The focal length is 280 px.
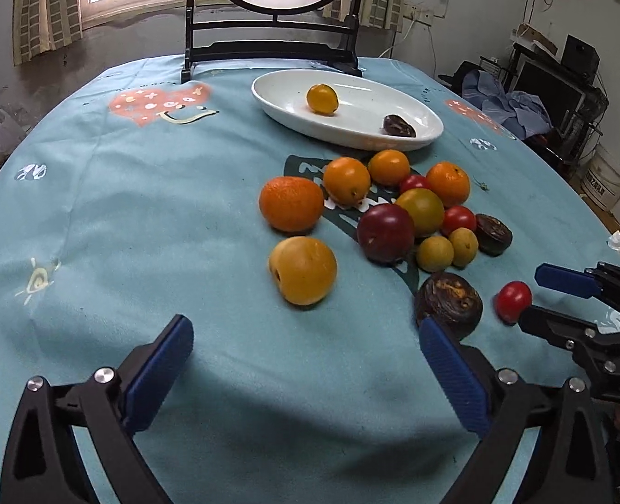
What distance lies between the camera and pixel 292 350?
143 mm

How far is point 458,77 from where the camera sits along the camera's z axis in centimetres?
102.3

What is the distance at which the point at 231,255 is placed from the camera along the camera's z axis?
0.177 metres

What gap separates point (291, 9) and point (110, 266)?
55.4 cm

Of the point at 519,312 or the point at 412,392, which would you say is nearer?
the point at 412,392

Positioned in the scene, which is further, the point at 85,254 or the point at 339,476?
the point at 85,254

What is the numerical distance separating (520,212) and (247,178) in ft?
0.981

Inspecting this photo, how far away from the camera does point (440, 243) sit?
18.2 cm

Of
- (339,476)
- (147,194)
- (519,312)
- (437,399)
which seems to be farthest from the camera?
(147,194)

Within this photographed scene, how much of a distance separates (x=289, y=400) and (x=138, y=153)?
0.847ft

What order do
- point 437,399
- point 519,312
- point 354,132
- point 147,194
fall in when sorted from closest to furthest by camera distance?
point 437,399
point 519,312
point 147,194
point 354,132

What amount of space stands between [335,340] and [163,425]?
10.1 cm

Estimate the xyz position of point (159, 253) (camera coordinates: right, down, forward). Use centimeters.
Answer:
(-9.9, 0.2, 16.9)

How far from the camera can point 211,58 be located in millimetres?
442

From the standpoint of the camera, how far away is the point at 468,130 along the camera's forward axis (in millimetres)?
386

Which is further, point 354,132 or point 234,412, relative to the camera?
point 354,132

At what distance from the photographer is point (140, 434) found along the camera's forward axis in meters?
0.097

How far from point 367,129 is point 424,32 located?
1247 millimetres

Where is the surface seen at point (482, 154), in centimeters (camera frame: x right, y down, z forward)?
(25.0, -13.6, 33.6)

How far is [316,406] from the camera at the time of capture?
12.1 cm

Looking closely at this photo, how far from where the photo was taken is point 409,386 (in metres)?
0.135

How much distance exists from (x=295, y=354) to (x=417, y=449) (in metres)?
0.083

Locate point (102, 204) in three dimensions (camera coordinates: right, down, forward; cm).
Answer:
(-17.0, -3.6, 18.5)
